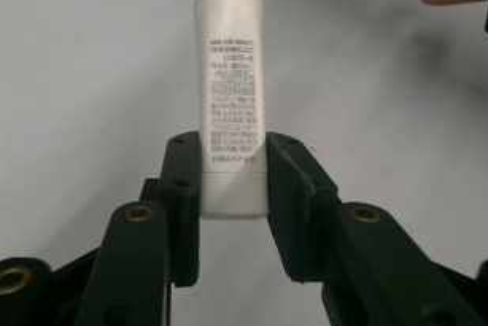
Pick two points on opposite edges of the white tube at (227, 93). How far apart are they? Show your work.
Physical size ≈ 1.9 cm
Endpoints: (201, 94), (263, 92)
Size in the image = √((263 - 201)² + (94 - 92)²) = 62 px
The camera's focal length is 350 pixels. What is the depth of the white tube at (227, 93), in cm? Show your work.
Distance = focal length × physical size / size in the image = 350 × 1.9 / 62 = 10.7 cm
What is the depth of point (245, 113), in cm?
10.2
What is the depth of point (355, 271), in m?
0.06
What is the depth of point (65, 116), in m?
0.17
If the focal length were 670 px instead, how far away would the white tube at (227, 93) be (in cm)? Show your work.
Distance = focal length × physical size / size in the image = 670 × 1.9 / 62 = 20.5 cm
